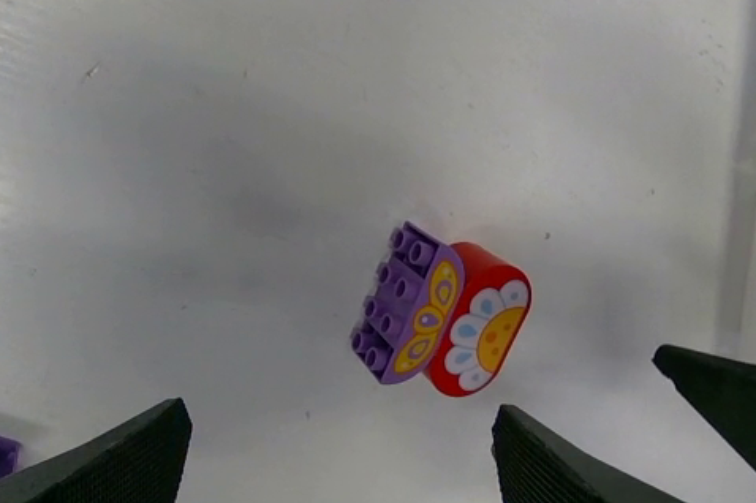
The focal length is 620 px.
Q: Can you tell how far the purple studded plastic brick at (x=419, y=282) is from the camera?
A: 24.7 cm.
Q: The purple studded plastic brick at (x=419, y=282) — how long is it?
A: 6.2 cm.
